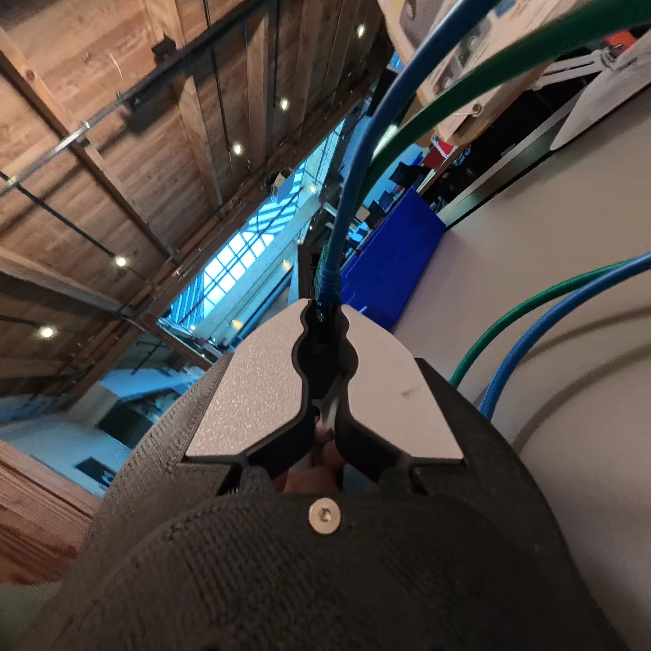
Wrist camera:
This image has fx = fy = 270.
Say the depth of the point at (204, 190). 4807 mm
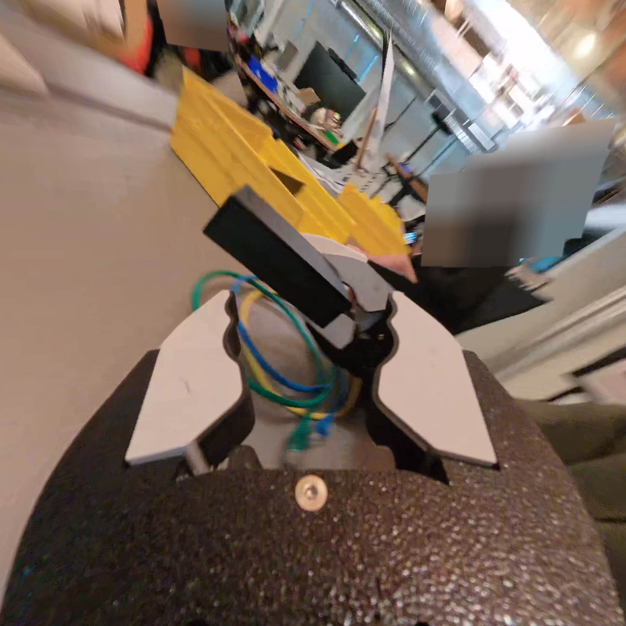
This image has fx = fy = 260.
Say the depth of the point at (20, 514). 112 mm
